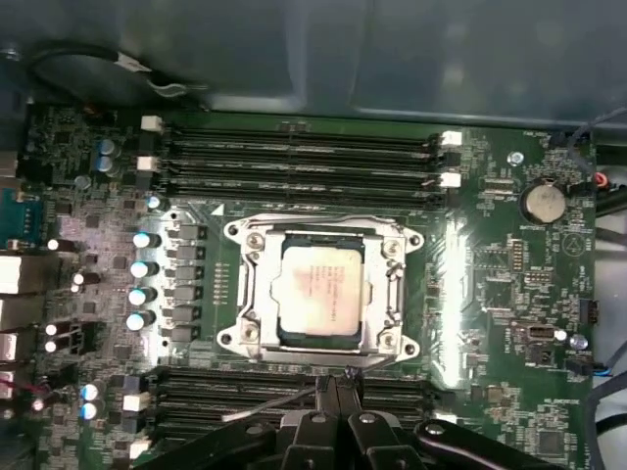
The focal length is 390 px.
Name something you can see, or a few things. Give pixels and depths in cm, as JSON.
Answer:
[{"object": "green board", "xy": [491, 264], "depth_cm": 20.3}]

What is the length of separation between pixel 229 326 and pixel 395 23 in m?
0.155

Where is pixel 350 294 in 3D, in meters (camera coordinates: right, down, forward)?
(0.019, 0.027, 0.194)

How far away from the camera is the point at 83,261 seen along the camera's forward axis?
203 millimetres

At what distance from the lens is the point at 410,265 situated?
0.203m

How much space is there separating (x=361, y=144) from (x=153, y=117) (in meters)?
0.105

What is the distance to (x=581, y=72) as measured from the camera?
0.499 ft

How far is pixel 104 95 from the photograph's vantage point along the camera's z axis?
0.640 feet

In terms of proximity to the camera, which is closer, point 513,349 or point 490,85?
point 490,85

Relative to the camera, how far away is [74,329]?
19.2 centimetres

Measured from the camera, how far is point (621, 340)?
0.214 m

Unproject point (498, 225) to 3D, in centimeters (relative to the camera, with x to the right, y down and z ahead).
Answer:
(9.8, -0.8, 20.4)

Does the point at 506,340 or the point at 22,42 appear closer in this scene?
the point at 22,42

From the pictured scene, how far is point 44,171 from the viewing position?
200 millimetres

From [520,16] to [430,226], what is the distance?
0.105m

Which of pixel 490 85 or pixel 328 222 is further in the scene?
pixel 328 222

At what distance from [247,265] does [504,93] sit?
0.146 m

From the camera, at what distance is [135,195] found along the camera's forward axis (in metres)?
0.205
